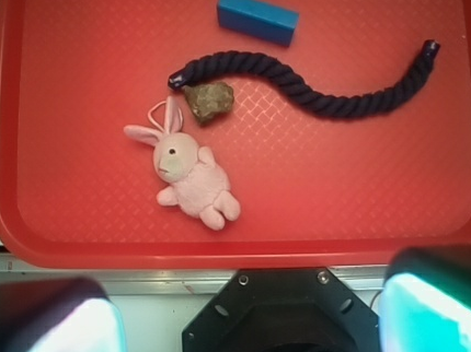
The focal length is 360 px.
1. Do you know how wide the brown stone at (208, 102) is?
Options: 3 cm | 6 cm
3 cm
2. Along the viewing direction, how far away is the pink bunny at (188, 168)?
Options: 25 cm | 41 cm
25 cm
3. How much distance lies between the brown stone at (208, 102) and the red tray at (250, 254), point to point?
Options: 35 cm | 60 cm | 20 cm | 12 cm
12 cm
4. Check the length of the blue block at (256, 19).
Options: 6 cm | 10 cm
6 cm
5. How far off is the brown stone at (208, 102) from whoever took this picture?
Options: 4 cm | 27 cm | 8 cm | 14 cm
27 cm
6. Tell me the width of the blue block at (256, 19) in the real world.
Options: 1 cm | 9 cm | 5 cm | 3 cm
3 cm
